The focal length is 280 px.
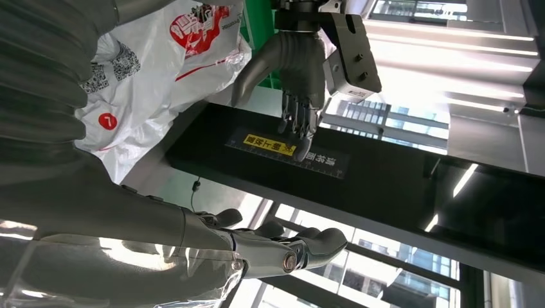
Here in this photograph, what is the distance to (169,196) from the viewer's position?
0.509 meters
